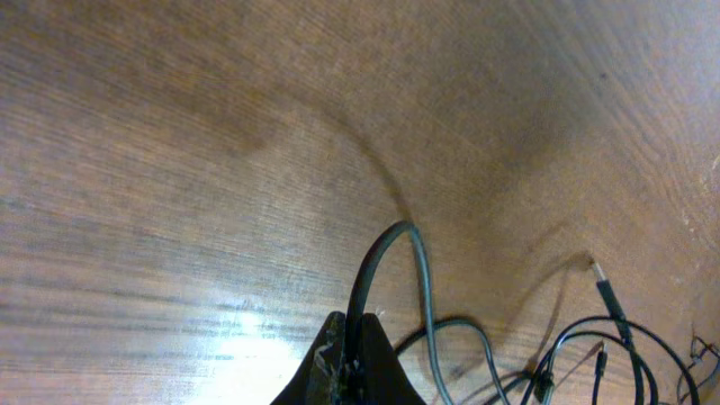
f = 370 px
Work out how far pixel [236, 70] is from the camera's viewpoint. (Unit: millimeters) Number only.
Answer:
102
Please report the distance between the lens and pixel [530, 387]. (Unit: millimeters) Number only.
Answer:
270
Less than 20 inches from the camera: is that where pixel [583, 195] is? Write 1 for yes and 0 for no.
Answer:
1
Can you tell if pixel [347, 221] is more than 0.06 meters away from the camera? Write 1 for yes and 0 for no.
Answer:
1
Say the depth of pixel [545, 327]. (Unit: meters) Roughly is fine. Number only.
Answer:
0.26
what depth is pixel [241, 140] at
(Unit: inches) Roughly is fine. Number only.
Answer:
4
